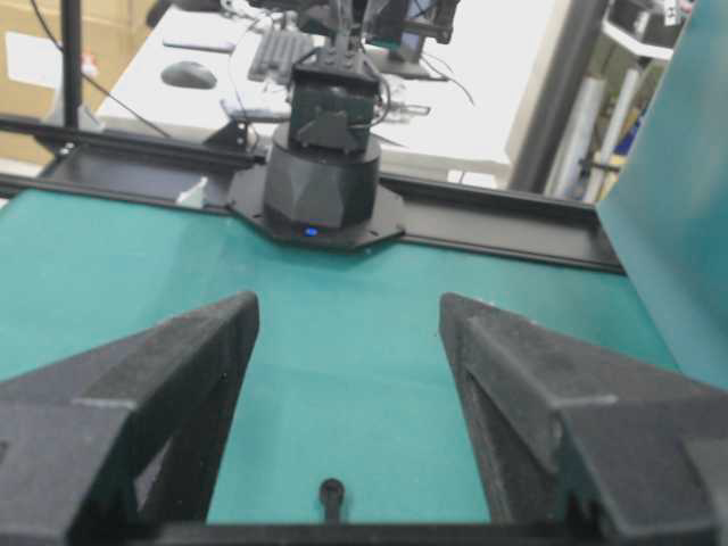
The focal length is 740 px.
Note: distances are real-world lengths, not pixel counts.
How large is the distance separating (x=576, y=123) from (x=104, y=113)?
2.15 m

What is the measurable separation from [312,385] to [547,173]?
2470 millimetres

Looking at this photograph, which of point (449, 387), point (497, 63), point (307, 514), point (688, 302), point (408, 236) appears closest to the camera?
point (307, 514)

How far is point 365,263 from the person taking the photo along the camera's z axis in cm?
79.3

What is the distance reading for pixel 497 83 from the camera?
275.2 cm

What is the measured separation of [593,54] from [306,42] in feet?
5.27

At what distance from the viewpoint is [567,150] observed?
2887 mm

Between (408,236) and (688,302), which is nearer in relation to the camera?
(688,302)

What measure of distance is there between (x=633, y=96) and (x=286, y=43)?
133.2cm

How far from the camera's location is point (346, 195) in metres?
0.80

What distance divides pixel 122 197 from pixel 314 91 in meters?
0.24

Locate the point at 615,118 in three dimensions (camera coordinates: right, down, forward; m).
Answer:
(0.851, -0.548, 2.475)

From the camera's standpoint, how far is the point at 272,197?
824 mm

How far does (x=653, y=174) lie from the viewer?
0.88 metres

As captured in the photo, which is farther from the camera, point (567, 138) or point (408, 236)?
point (567, 138)

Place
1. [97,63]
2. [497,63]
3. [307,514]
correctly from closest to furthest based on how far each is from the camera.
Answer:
[307,514] → [97,63] → [497,63]

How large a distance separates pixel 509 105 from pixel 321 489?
252.3 cm

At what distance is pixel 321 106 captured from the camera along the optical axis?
775 millimetres

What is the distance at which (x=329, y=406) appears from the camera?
590mm

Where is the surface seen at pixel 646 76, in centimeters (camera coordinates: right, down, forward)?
(97.1, -70.2, 251.9)

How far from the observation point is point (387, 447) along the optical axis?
22.15 inches

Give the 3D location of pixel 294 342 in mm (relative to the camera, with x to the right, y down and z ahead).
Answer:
(-59, 53, 653)

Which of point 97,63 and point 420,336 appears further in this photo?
point 97,63
